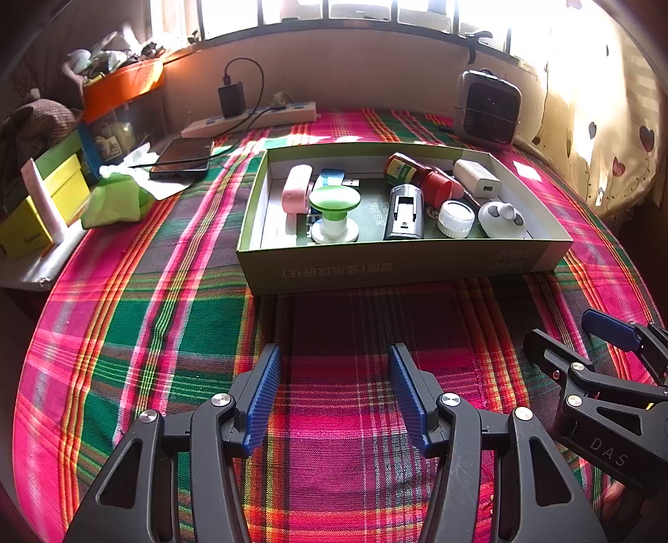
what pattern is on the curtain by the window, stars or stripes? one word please hearts
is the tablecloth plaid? yes, it's plaid
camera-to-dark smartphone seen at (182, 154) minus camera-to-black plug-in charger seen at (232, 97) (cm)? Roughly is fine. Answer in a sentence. That's about -8 cm.
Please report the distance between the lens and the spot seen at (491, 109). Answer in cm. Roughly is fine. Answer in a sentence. I'd say 29 cm.
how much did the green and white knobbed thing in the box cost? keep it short can't tell from the photo
